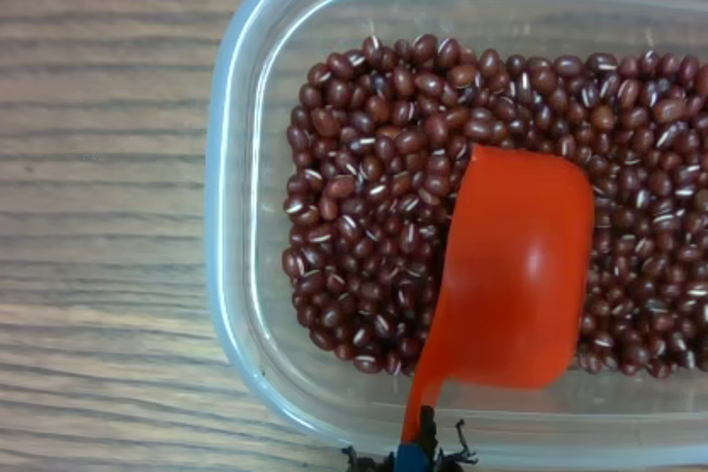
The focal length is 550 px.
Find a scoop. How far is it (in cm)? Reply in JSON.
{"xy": [508, 306], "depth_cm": 12.2}
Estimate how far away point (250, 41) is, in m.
0.180
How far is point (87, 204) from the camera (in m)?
0.184
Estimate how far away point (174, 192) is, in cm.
18.6
